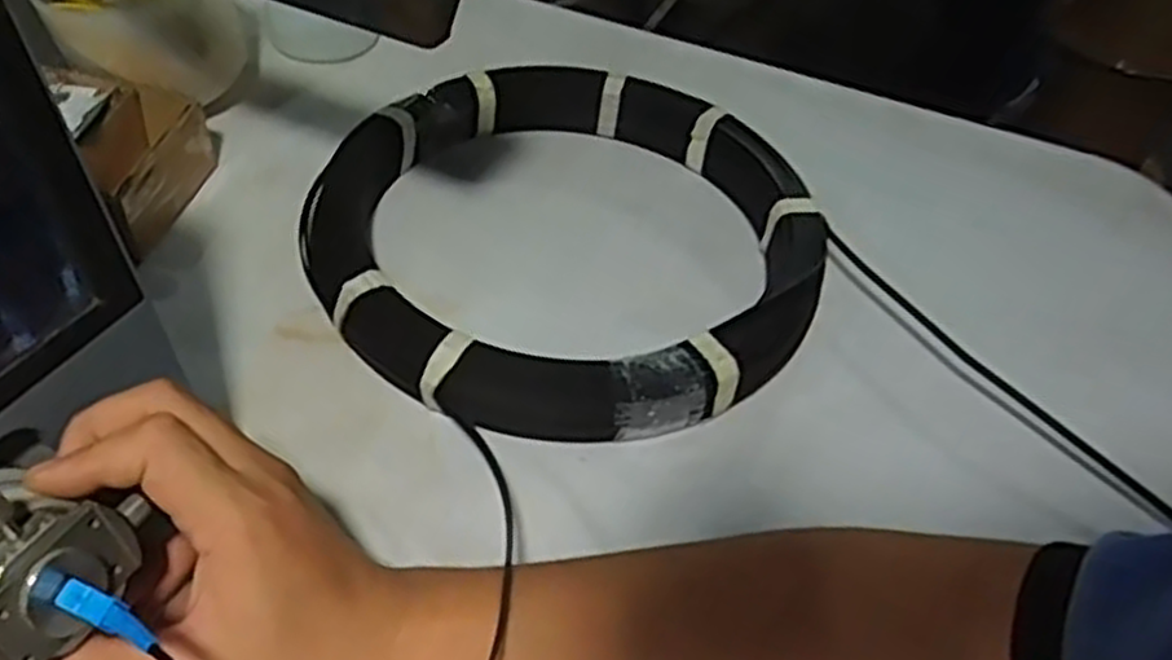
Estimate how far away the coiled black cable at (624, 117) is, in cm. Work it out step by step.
Edges: (299, 253), (826, 253)
Actual size ~ 31.3 cm
Size in pixels = 826 - 299 = 527 px
Focal length ~ 950 px
Depth = focal length * actual size / size in pixels = 950 * 31.3 / 527 = 56.4 cm
